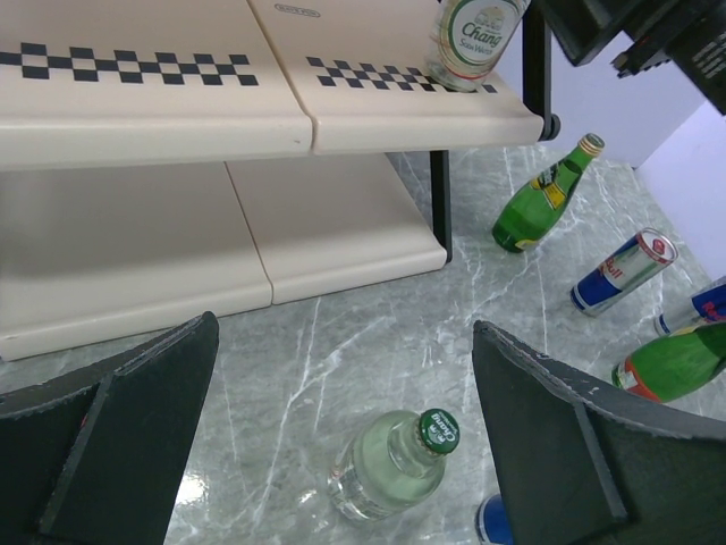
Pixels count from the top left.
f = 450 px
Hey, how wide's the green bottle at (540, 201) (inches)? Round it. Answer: To grasp the green bottle at (540, 201), the gripper must open about 2 inches.
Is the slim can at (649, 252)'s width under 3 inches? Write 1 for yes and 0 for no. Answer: 1
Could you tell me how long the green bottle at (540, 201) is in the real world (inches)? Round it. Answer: The maximum extent of the green bottle at (540, 201) is roughly 7 inches.
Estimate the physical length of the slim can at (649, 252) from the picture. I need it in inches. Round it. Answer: Based on the photo, the length of the slim can at (649, 252) is estimated at 5 inches.
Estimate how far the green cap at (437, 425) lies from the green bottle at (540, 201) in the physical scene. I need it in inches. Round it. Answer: The estimated distance from the green cap at (437, 425) to the green bottle at (540, 201) is 16 inches.
